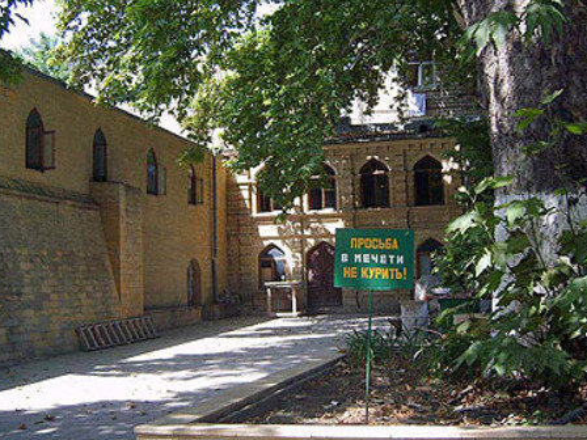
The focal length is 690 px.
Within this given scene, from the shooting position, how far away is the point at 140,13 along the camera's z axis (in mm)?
10791

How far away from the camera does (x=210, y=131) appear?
20.3 meters

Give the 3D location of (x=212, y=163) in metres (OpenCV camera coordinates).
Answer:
(-3.13, -2.22, 26.82)

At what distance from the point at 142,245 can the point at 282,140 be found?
9.39m

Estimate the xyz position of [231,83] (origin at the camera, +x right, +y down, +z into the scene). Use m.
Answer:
(-1.41, -3.11, 15.66)

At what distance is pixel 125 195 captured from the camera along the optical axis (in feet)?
61.7

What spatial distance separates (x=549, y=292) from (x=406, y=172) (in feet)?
70.7

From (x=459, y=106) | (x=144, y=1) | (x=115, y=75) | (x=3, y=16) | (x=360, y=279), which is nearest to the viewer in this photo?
(x=360, y=279)

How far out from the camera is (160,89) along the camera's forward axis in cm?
1154

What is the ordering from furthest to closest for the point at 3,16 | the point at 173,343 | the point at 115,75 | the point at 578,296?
the point at 173,343
the point at 115,75
the point at 3,16
the point at 578,296

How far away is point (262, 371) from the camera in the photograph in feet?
36.6

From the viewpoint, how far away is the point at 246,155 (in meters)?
13.7

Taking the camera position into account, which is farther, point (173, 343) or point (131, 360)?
point (173, 343)

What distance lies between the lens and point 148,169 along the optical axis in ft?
71.5

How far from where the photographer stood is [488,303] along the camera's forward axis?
10.8 m

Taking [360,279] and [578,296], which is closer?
[578,296]

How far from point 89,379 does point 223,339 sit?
6541mm

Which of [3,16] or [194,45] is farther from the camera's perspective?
[194,45]

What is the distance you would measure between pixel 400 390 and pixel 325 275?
20.5 meters

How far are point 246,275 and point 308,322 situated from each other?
5562 millimetres

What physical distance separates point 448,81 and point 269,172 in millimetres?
4636

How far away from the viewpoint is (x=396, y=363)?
7.68 m

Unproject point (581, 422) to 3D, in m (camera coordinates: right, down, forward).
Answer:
(1.81, 1.27, 4.28)
